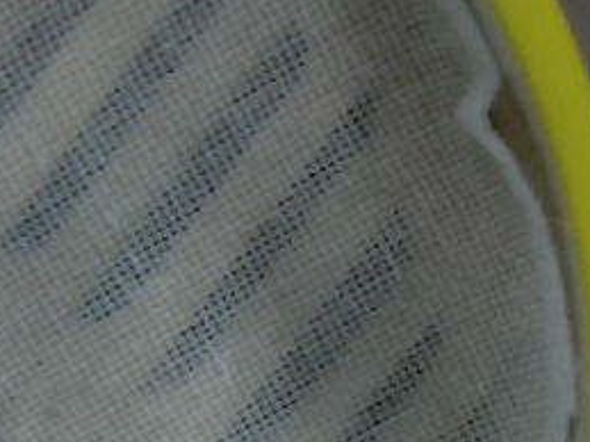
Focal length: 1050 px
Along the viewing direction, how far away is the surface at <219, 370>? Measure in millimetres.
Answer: 152
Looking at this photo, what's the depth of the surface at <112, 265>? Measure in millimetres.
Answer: 151
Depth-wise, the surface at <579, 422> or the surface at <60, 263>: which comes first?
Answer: surface at <579, 422>
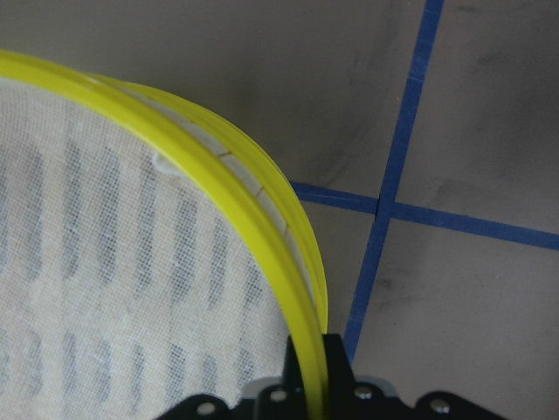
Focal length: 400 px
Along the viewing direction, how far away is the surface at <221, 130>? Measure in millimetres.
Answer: 147
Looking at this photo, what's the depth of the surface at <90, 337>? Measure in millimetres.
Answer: 161
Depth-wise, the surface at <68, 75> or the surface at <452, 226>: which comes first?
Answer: surface at <68, 75>
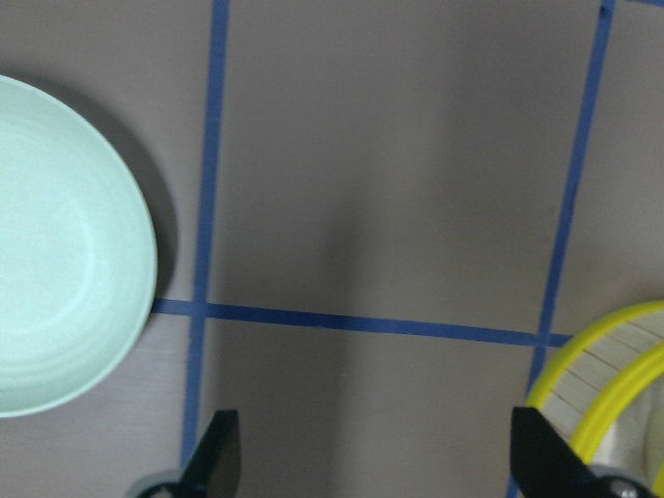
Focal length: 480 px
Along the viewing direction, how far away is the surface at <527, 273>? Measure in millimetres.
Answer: 337
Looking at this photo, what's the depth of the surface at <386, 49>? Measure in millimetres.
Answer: 303
